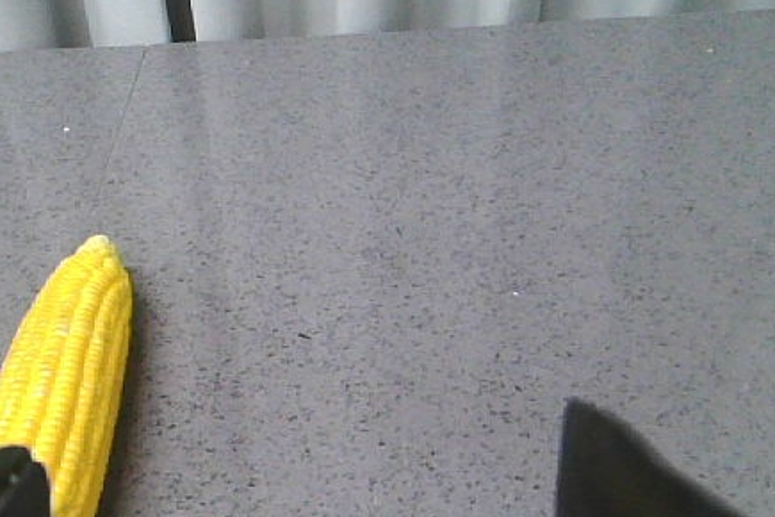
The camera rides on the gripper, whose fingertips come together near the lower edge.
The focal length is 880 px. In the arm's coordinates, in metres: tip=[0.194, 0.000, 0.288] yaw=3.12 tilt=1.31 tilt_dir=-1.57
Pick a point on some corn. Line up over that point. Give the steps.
Corn: pixel (54, 402)
Spot straight below the gripper: below the image
Gap right in the image ≈ -0.104 m
Gap up in the image ≈ 0.155 m
Image right, in the arm's axes = (cos(yaw), sin(yaw)) = (cos(3.12), sin(3.12)) = (-1.000, 0.022)
Image up, in the arm's axes = (-sin(yaw), cos(yaw)) = (-0.022, -1.000)
Move = gap right × image right + gap up × image up = -0.104 × (-1.000, 0.022) + 0.155 × (-0.022, -1.000) = (0.101, -0.157) m
New position = tip + move = (0.194, 0.000) + (0.101, -0.157) = (0.295, -0.157) m
Distance to move = √(0.101² + (-0.157)²) = 0.187 m
Lined up already (within 0.02 m)? 0.187 ≥ 0.02, so no
